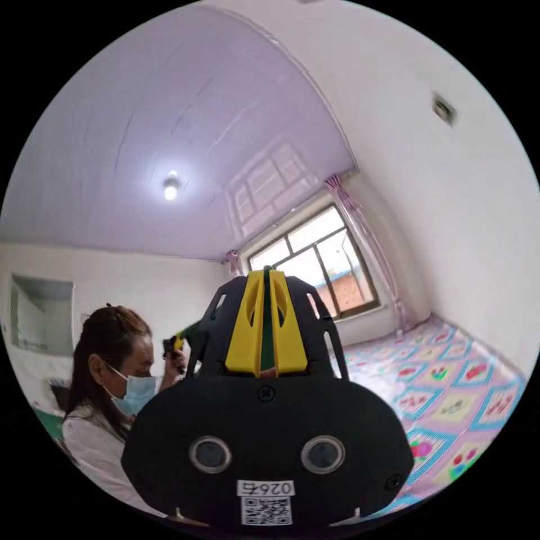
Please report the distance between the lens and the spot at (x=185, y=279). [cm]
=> 292.4 cm
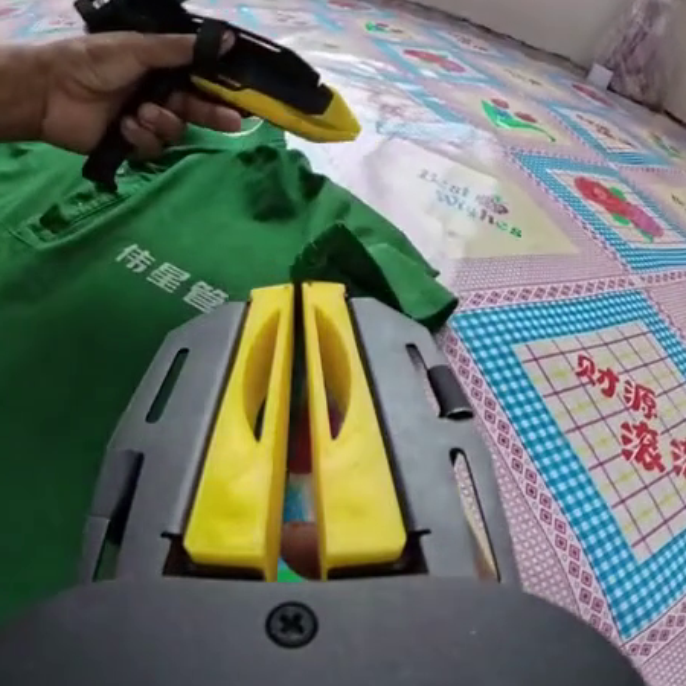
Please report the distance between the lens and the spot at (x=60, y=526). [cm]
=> 18.0 cm
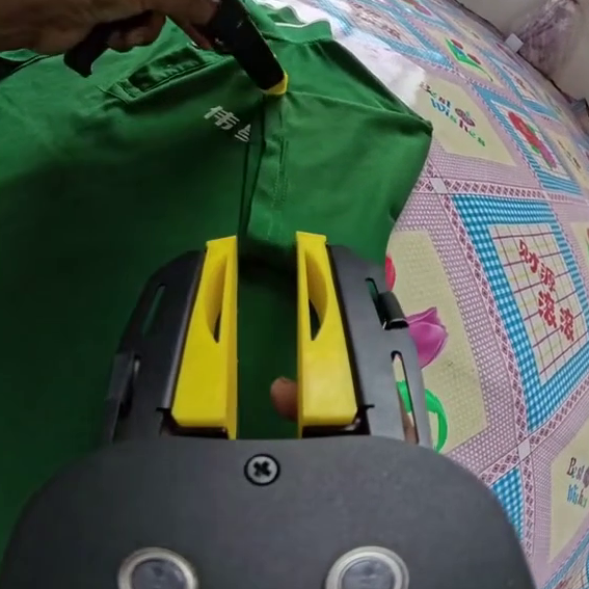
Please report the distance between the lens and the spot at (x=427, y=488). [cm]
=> 4.8 cm
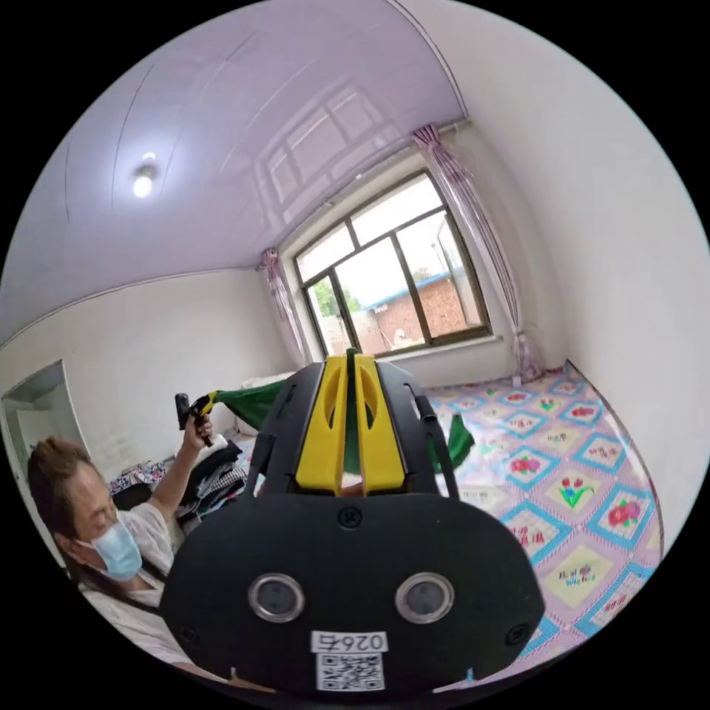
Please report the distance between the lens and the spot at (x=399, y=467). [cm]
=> 6.3 cm
